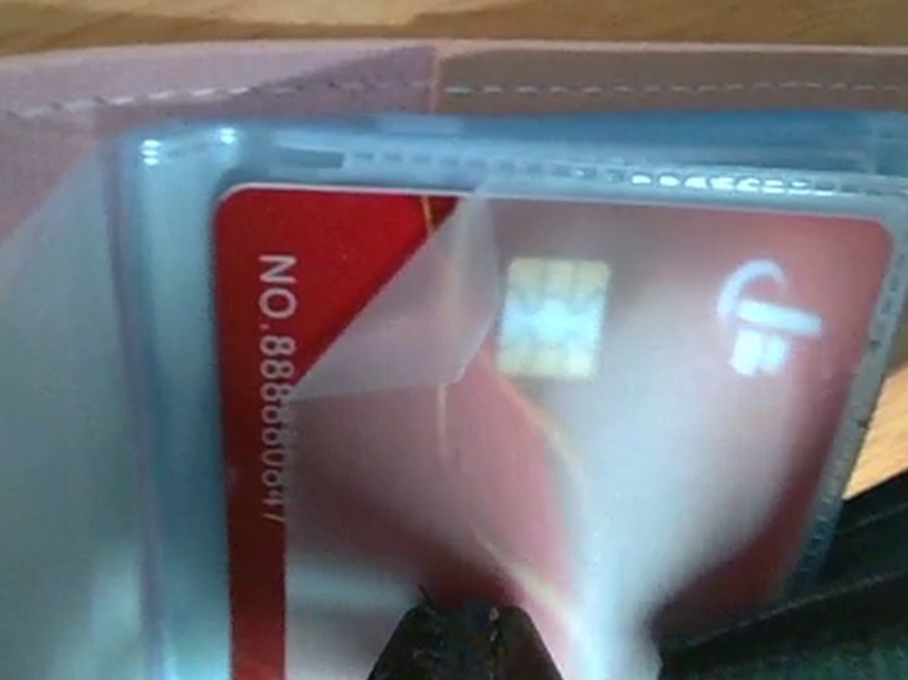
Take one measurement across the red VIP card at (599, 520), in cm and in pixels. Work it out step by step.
Actual span ≈ 5.3 cm
Edge pixels: (228, 520), (805, 520)
Span in pixels = 805 − 228 = 577 px
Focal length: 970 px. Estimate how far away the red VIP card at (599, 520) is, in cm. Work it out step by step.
Distance from the camera = focal length × actual span / span in pixels = 970 × 5.3 / 577 = 8.9 cm
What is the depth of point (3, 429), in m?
0.07
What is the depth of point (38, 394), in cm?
7.3
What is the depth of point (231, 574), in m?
0.09
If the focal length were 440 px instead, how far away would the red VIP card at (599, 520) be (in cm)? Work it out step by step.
Distance from the camera = focal length × actual span / span in pixels = 440 × 5.3 / 577 = 4.0 cm
